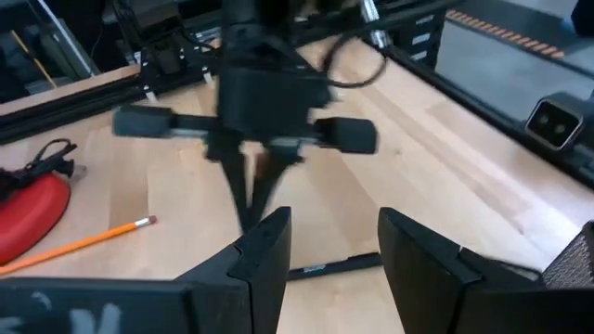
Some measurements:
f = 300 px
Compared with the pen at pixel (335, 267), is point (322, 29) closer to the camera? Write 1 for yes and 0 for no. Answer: 0
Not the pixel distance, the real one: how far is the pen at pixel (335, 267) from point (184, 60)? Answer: 48 centimeters.
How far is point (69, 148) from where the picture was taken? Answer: 41 centimeters.
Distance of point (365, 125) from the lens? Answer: 23 centimeters.
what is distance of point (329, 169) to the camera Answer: 36 centimeters.
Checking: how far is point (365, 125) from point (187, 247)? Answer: 22 centimeters.
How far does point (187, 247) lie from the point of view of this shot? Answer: 31 centimeters.
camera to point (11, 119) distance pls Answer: 53 centimeters.
